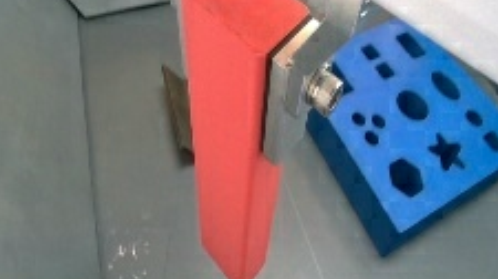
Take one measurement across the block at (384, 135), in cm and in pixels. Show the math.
Actual size ≈ 23.3 cm
Endpoints: (332, 171), (470, 78)
Size in the image = √((470 - 332)² + (171 - 78)²) = 166 px
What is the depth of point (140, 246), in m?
0.421
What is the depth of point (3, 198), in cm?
34.7
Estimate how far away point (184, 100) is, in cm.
50.5
